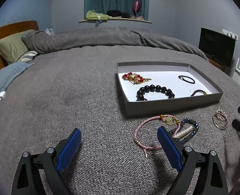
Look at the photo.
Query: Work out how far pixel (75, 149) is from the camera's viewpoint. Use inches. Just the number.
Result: 3.5
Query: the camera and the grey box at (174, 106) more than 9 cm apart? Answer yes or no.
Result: Yes
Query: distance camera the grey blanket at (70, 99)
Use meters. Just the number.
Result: 0.212
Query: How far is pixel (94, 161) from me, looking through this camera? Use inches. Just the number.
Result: 4.1
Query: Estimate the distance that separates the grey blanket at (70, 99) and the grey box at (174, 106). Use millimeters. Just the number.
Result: 217
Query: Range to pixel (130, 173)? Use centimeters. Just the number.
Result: 9.3
